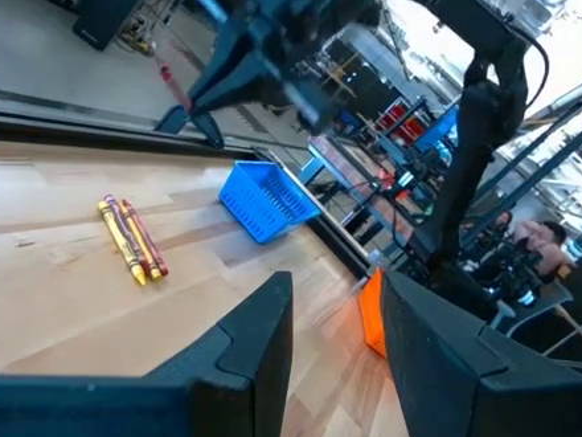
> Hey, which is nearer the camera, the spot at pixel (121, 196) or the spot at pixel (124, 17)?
The spot at pixel (121, 196)
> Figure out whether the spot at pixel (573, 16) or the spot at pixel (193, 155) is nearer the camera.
The spot at pixel (193, 155)
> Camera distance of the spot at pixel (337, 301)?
0.62 metres
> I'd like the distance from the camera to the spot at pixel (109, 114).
2.60 metres
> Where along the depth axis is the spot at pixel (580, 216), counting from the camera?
4.26 metres
